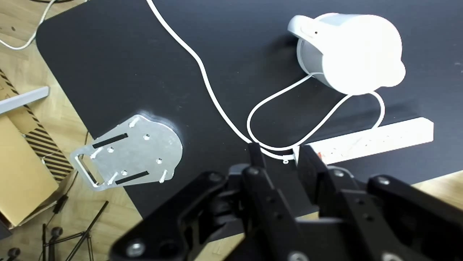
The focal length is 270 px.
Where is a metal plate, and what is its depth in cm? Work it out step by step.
Pixel: (141, 148)
Opposite edges: (112, 128), (144, 183)
Size in pixels = √((144 − 112)² + (183 − 128)²) = 64 px
True size ≈ 16.5 cm
Depth = focal length × true size / size in pixels = 270 × 16.5 / 64 = 69.6 cm
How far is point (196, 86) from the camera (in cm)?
61.9
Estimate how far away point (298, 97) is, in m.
0.629
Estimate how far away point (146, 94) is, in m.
0.627
